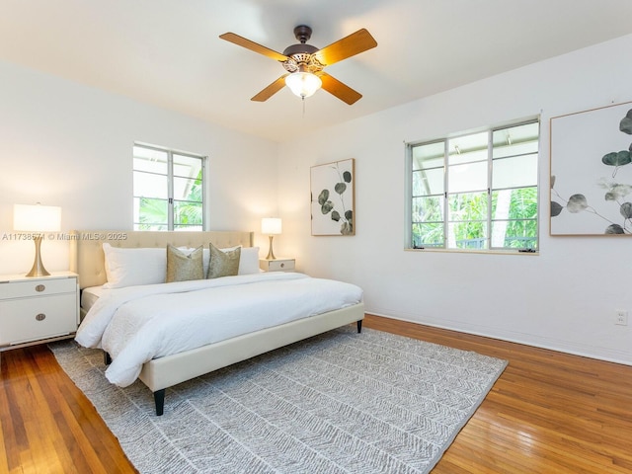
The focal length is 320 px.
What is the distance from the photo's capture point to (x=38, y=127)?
315 centimetres

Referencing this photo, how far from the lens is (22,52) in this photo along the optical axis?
2787mm

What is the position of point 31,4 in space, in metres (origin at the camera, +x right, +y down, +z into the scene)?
(-1.97, -1.60, 2.19)

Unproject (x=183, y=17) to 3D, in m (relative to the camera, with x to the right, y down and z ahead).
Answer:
(-0.97, -1.60, 2.31)

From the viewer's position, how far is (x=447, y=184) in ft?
12.2

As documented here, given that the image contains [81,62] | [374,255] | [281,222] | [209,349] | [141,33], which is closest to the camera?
[209,349]

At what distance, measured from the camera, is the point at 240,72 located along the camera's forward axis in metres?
3.08

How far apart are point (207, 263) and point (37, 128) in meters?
2.10

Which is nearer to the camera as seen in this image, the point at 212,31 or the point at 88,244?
the point at 212,31

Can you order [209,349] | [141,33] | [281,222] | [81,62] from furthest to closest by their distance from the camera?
[281,222]
[81,62]
[141,33]
[209,349]

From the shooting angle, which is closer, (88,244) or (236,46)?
(236,46)

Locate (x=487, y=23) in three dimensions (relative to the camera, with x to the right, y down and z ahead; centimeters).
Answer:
(129, -161, 240)

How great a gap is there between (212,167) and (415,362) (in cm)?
361

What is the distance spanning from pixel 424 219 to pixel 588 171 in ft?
5.24

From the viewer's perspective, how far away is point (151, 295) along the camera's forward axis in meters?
2.44

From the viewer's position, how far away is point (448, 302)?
3.57 metres

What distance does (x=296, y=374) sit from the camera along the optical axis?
95.1 inches

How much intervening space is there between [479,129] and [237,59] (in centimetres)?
257

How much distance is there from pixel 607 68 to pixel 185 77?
380cm

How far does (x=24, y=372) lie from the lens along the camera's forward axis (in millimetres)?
2455

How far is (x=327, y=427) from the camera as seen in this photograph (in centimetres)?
177

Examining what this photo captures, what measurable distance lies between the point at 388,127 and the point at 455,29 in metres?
1.61

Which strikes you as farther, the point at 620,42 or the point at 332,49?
the point at 620,42
